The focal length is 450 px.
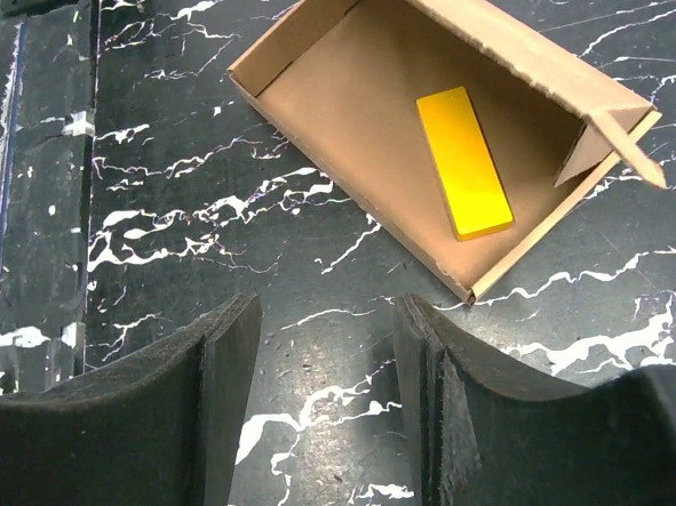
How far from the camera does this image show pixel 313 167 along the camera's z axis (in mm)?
282

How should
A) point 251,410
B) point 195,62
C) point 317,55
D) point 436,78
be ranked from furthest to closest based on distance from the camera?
1. point 195,62
2. point 317,55
3. point 436,78
4. point 251,410

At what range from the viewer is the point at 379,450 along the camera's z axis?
22.9 cm

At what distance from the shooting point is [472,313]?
237 mm

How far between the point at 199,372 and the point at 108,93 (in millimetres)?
316

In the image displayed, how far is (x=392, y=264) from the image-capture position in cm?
25.4

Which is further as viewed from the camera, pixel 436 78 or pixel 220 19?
pixel 220 19

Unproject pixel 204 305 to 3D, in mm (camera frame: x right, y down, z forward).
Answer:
(-80, 32, 272)

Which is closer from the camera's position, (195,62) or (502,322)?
(502,322)

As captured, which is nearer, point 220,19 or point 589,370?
point 589,370

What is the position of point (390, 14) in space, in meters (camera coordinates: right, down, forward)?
(0.035, -0.161, 0.301)

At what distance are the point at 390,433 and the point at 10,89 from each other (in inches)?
15.24

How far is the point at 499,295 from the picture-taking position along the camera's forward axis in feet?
0.78

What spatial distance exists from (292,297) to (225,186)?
3.47 inches

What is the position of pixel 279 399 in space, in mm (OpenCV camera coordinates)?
(-32, 80, 247)

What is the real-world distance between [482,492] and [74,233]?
318 millimetres

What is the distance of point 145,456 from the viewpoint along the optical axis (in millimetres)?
71

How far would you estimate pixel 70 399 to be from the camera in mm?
62

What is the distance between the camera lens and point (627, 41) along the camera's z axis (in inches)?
10.28

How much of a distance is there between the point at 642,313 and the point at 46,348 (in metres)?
0.35

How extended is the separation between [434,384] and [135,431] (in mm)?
61

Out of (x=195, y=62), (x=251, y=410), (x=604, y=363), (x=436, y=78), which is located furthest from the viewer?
(x=195, y=62)

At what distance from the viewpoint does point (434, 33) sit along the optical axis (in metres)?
0.29
